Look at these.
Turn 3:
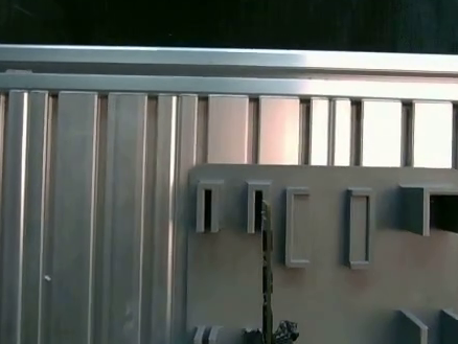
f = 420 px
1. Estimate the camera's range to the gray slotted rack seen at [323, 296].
The gray slotted rack seen at [323, 296] lies at roughly 12.2 inches from the camera.
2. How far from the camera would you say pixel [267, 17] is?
The depth of pixel [267, 17] is 43.6 inches.
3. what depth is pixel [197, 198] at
Measured from the camera, pixel [197, 198] is 11.6 inches away.
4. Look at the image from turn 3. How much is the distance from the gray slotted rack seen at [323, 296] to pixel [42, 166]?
The segment joining the gray slotted rack seen at [323, 296] and pixel [42, 166] has a length of 9.4 inches.
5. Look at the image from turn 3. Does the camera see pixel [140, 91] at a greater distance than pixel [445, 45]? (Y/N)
N
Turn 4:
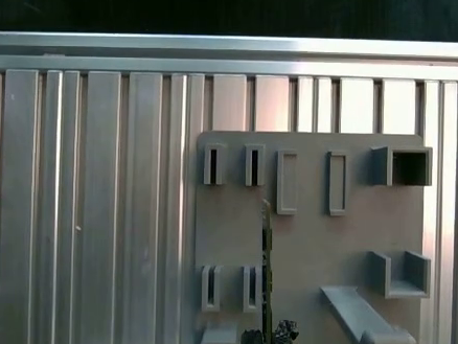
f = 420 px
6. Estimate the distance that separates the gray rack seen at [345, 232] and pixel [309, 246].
The distance separating the gray rack seen at [345, 232] and pixel [309, 246] is roughly 1.4 inches.
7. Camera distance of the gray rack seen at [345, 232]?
The photo places the gray rack seen at [345, 232] at a depth of 14.8 inches.
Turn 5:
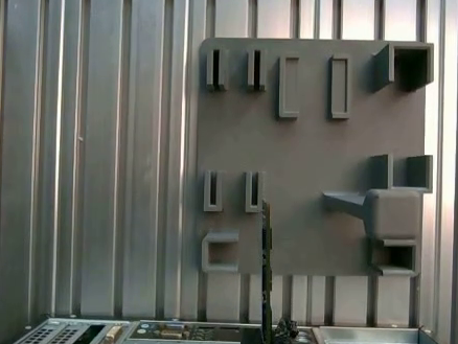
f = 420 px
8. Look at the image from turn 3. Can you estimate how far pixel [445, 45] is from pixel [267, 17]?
Taking depth into account, pixel [267, 17] and pixel [445, 45] are 18.9 inches apart.
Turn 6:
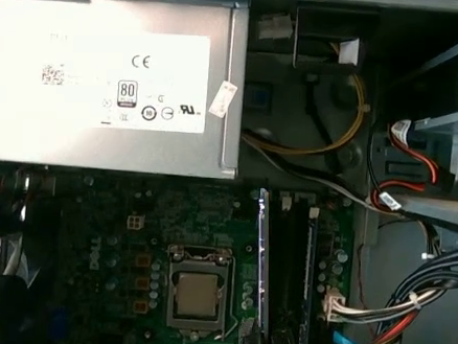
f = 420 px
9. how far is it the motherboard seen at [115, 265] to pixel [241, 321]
From the motherboard seen at [115, 265] to pixel [241, 321] it is 4.3 inches.
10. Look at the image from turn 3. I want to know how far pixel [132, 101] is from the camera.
Seen from the camera, pixel [132, 101] lies at a depth of 12.8 inches.
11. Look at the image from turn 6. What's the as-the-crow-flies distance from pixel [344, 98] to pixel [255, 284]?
Between pixel [344, 98] and pixel [255, 284], the distance is 6.5 inches.
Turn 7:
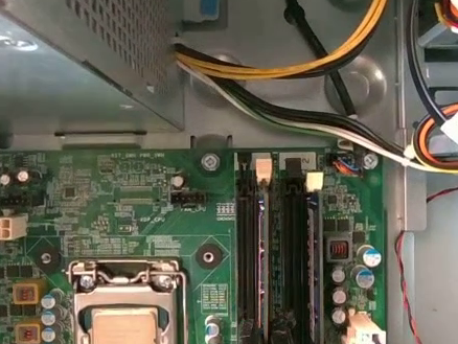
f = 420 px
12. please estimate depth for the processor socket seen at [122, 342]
The photo places the processor socket seen at [122, 342] at a depth of 7.3 inches.
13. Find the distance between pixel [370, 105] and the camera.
Pixel [370, 105] sits 7.8 inches from the camera.
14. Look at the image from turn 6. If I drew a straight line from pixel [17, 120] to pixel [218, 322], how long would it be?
The 3D distance between pixel [17, 120] and pixel [218, 322] comes to 8.4 inches.
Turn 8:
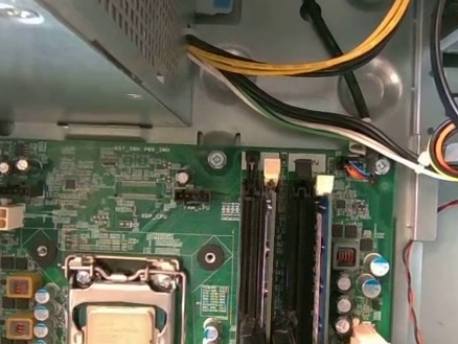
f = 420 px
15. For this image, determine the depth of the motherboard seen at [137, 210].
In this image, the depth of the motherboard seen at [137, 210] is roughly 7.3 inches.
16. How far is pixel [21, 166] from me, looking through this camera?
The distance from the camera to pixel [21, 166] is 6.9 inches.
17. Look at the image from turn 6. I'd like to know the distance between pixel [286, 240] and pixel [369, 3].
From pixel [286, 240] to pixel [369, 3] it is 7.5 inches.
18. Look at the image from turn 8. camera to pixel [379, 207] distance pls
Measured from the camera, pixel [379, 207] is 7.1 inches away.
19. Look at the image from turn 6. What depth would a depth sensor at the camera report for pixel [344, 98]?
The distance from the camera to pixel [344, 98] is 13.1 inches.
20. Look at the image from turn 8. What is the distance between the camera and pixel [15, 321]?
By my estimate, pixel [15, 321] is 7.1 inches from the camera.
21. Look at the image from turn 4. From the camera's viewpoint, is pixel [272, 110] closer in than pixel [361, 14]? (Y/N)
Y
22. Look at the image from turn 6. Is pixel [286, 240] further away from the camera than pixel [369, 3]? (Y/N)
Y
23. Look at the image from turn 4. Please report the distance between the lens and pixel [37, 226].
Pixel [37, 226] lies at roughly 15.5 inches from the camera.
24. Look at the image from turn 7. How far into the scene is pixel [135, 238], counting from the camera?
The scene depth at pixel [135, 238] is 7.5 inches.
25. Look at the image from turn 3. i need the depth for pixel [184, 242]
Pixel [184, 242] appears at a camera distance of 12.6 inches.
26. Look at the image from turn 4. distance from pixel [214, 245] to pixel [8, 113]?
Measured point to point, pixel [214, 245] and pixel [8, 113] are 9.0 inches apart.
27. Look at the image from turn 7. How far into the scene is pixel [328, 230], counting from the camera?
The distance from the camera to pixel [328, 230] is 7.4 inches.
